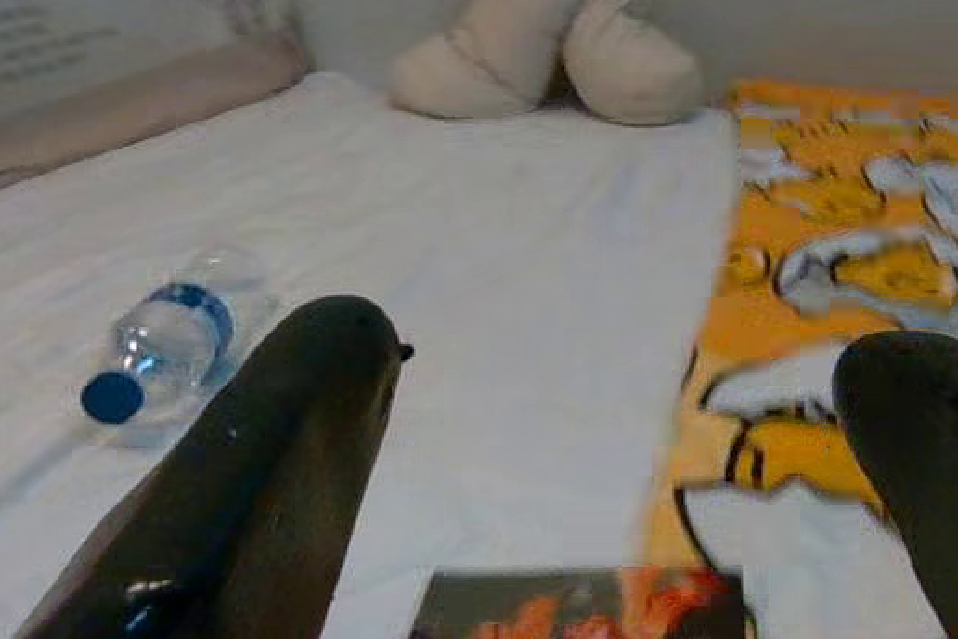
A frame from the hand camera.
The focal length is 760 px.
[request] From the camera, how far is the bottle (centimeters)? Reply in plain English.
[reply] 47.5 cm, roughly.
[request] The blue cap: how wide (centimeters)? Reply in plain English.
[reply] Best guess: 2.9 cm.
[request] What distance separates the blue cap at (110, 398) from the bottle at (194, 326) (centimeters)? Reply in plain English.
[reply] Close to 7.0 cm.
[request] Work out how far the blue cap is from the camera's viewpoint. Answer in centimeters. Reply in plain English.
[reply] Approximately 41.9 cm.
